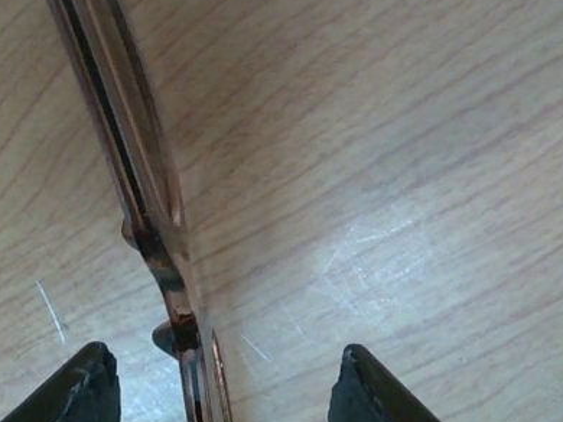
> which one is more distant the spot at (x=562, y=328) or the spot at (x=80, y=109)
Answer in a sentence.
The spot at (x=562, y=328) is farther.
> which one is more distant the spot at (x=459, y=385) or the spot at (x=22, y=229)
Answer in a sentence.
The spot at (x=459, y=385) is farther.
> What's the depth to the spot at (x=412, y=285) (millimeters)? Answer in a sentence.
I'd estimate 131 mm.
> What's the camera's distance to the spot at (x=152, y=304) (millimeters)? Tell me briefly.
About 128 mm from the camera.
